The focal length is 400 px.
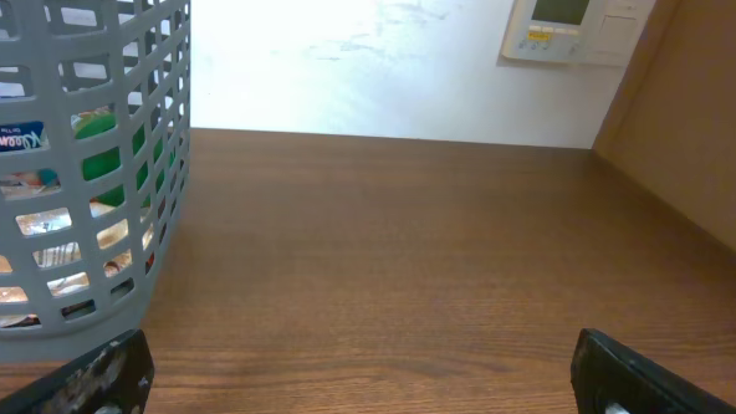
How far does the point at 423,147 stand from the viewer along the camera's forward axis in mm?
631

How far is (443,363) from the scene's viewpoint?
299mm

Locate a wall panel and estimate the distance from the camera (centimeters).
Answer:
(566, 18), 57.7 centimeters

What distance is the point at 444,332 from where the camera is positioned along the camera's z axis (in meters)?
0.323

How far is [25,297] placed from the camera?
0.716 feet

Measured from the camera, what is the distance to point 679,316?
1.236 feet

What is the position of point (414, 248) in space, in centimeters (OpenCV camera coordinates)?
(4.7, 4.2, 41.1)

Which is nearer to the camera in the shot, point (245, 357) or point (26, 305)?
point (26, 305)

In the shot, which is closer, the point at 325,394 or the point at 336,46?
the point at 325,394

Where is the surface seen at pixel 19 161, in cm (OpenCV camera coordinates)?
(-14.8, -1.9, 16.8)

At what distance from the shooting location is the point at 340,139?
61.3 centimetres

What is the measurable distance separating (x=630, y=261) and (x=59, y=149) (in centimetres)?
50.8

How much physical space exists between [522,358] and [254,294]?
0.219 meters

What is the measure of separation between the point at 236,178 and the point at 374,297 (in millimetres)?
238

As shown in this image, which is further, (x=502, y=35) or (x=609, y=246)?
(x=502, y=35)

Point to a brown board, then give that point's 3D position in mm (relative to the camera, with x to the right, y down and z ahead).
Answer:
(705, 117), at (457, -121, 542)

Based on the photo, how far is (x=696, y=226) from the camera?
0.532 meters

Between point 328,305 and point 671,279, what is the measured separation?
36.6 cm

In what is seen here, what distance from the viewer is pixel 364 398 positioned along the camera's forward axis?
26.8 centimetres
